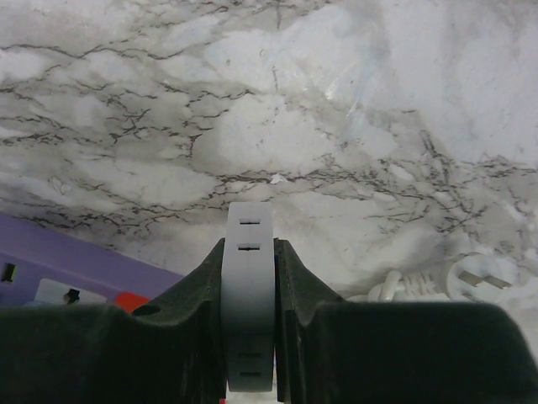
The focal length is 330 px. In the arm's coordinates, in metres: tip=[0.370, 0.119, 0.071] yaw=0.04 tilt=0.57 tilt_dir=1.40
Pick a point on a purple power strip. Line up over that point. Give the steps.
Purple power strip: pixel (39, 254)
Going straight down, the gripper lands at: (258, 247)
Error right in the image: about -0.111 m
Error up in the image: about -0.010 m
Image right, in the arm's axes = (cos(yaw), sin(yaw)) = (cos(0.04), sin(0.04)) = (0.999, 0.040)
Image up, in the arm's axes = (-sin(yaw), cos(yaw)) = (-0.040, 0.999)
Move = error right * image right + error up * image up = -0.111 * (0.999, 0.040) + (-0.010) * (-0.040, 0.999) = (-0.110, -0.014) m
Goal = tip + move = (0.370, 0.119) + (-0.110, -0.014) = (0.260, 0.105) m
Distance to move = sqrt((-0.110)^2 + (-0.014)^2) = 0.111 m
Lined up before the move (within 0.02 m)? 0.111 >= 0.02, so no
